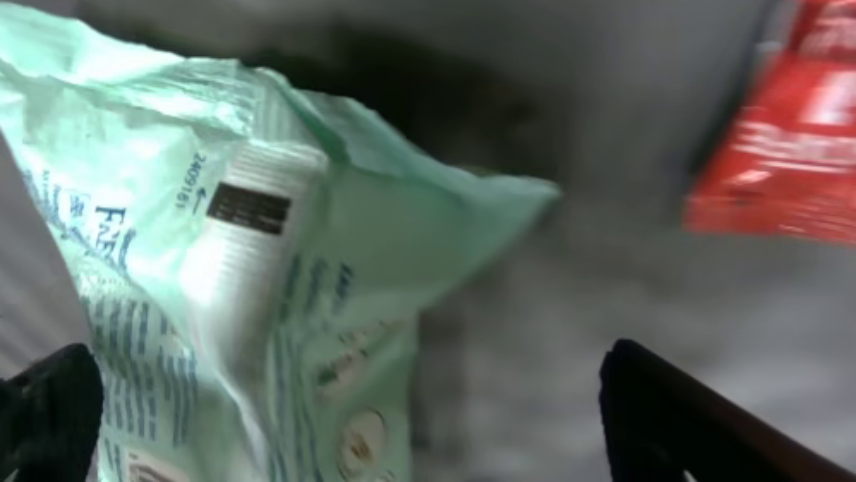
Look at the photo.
(1) Hauling the red sachet at (803, 170) over to the pale green pouch at (266, 232), which side of the red sachet at (803, 170) is the leading side, right or left? Answer in JSON.
Solution: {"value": "left"}
(2) If a person has spotted the red sachet at (803, 170), is looking leftward in the picture the right advice for finding the pale green pouch at (266, 232)? Answer in JSON.
Solution: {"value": "yes"}
